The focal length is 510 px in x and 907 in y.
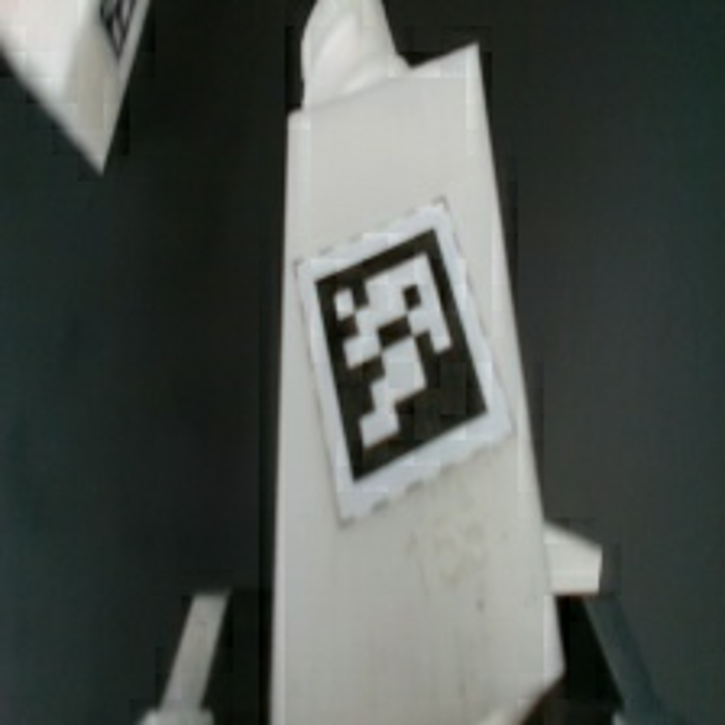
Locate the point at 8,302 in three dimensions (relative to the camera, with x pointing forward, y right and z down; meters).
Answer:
(0.172, -0.121, -0.010)

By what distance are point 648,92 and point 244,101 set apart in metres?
0.166

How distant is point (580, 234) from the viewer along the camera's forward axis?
0.205 m

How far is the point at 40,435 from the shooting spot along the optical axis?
0.170 metres

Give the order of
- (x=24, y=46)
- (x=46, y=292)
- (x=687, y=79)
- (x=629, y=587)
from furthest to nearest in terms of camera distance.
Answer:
(x=687, y=79) > (x=629, y=587) > (x=46, y=292) > (x=24, y=46)

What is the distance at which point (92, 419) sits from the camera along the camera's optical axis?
173 mm

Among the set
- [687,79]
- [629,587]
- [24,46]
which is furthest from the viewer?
[687,79]

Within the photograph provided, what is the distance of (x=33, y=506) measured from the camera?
168 millimetres

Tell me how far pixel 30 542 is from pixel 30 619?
0.046 ft

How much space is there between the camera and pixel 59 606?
16.7cm

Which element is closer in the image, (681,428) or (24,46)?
(24,46)

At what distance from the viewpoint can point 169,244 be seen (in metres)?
0.180

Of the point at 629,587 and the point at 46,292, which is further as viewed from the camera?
the point at 629,587

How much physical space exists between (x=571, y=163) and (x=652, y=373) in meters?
0.057

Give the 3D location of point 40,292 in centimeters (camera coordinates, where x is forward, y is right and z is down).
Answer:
(17.3, -11.1, -1.2)

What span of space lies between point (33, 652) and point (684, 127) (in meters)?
0.270

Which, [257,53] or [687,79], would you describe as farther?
[687,79]

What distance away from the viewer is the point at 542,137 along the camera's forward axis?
20.6 cm

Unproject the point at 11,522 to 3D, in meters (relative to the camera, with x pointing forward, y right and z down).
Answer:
(0.167, -0.116, 0.030)

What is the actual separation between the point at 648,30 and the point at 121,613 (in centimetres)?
24.2

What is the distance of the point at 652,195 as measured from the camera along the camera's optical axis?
0.695 feet

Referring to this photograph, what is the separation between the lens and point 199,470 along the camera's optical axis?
17.6 cm

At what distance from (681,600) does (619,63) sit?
12.5 cm
